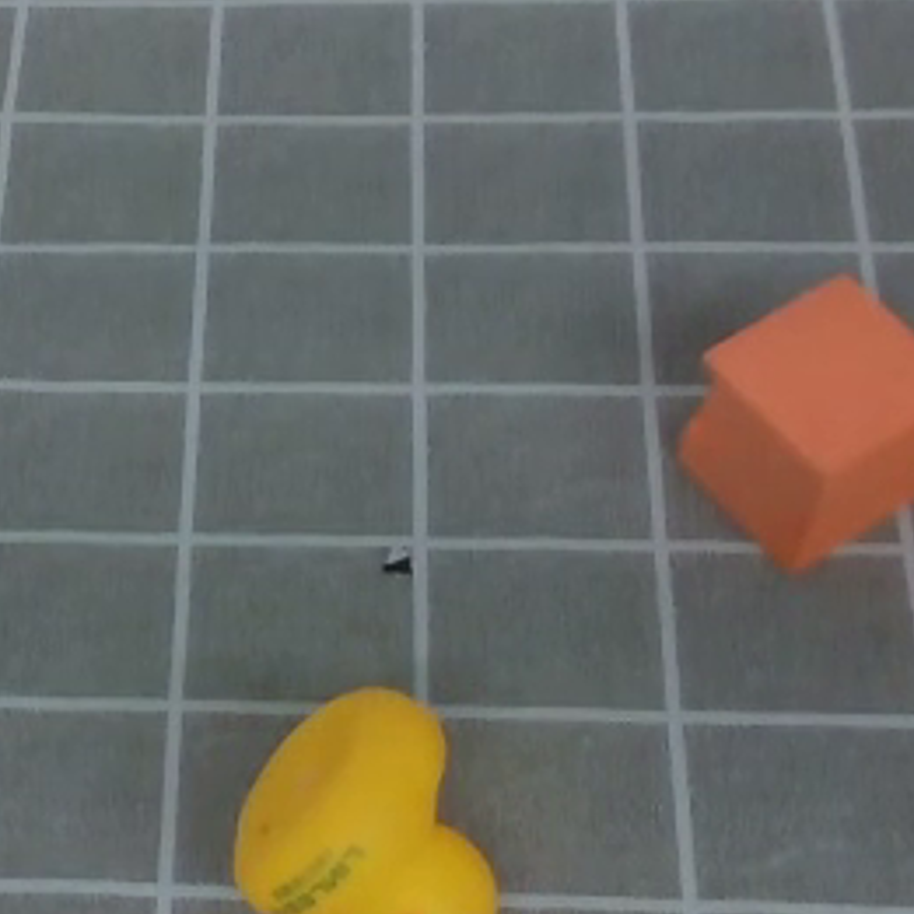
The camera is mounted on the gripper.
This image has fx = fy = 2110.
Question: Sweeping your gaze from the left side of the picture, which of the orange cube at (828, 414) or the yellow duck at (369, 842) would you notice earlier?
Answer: The yellow duck

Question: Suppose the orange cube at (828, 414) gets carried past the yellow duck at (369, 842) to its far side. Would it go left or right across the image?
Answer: Left

